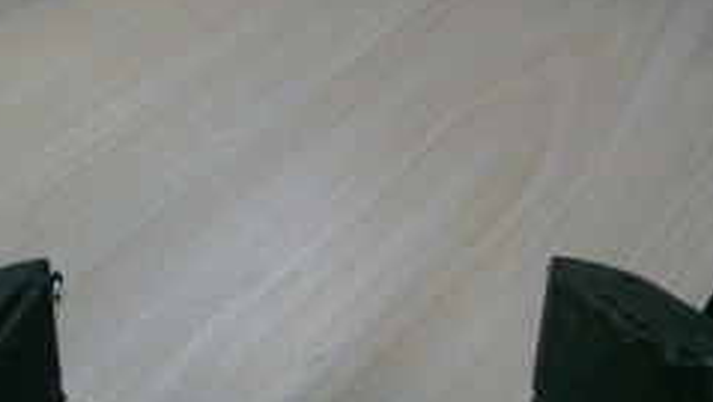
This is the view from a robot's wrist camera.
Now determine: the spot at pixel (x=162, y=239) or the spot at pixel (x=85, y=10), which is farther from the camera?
The spot at pixel (x=85, y=10)

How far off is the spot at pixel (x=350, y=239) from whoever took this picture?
Roughly 15.5 cm

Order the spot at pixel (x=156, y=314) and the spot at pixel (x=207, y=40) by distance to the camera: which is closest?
The spot at pixel (x=156, y=314)

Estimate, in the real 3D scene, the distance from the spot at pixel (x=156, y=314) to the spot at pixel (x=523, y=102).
Roughly 12.3 cm

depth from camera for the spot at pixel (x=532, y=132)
Roughly 19.3 cm

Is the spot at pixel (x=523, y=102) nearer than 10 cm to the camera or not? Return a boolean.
False

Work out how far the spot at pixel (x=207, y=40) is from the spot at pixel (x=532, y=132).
Roughly 9.6 cm

